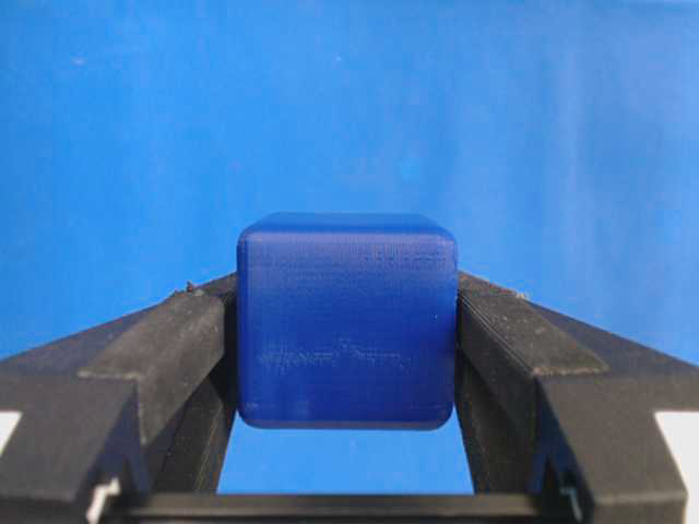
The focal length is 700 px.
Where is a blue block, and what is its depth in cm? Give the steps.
Pixel: (346, 319)
Edges: (238, 320), (456, 322)
Apparent size = √((456 - 238)² + (322 - 320)²) = 218 px
Real size ≈ 4.1 cm
Depth = focal length × real size / apparent size = 700 × 4.1 / 218 = 13.2 cm
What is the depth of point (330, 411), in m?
0.132
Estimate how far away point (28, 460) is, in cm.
8.9
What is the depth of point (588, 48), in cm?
35.9
